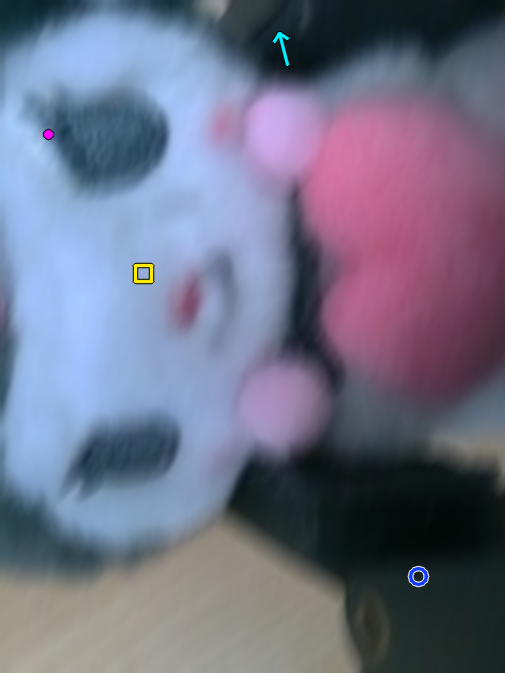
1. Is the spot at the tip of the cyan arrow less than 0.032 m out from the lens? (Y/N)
N
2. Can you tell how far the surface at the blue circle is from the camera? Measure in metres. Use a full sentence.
The surface at the blue circle appears at a camera distance of 0.06 m.
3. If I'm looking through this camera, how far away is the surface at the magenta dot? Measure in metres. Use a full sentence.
Measured from the camera, the surface at the magenta dot is 0.06 m away.
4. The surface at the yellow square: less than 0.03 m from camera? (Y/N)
N
